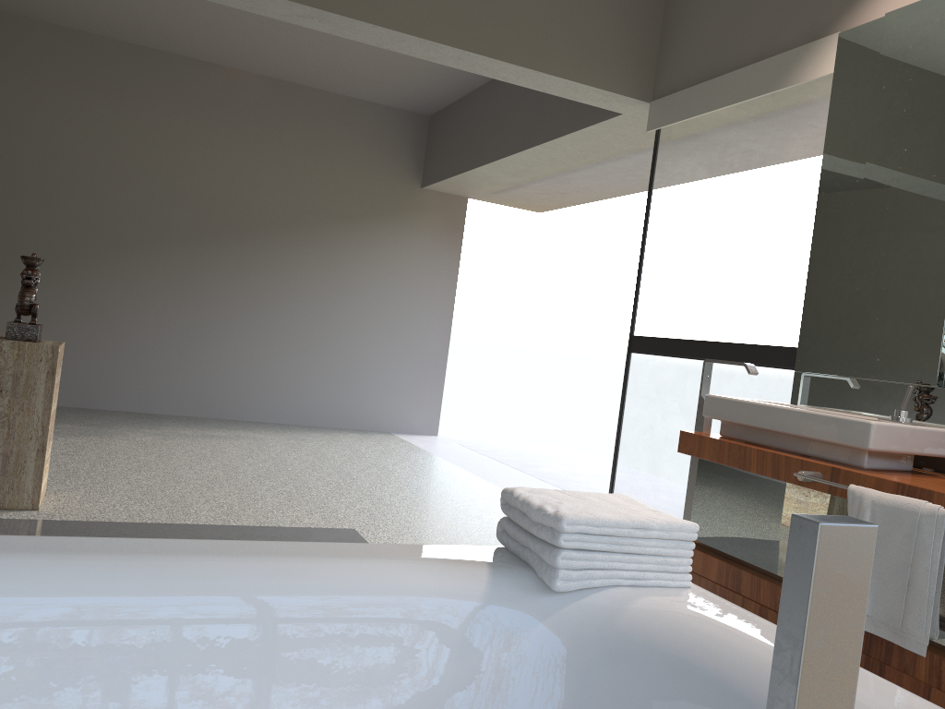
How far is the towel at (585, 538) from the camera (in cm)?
170.6
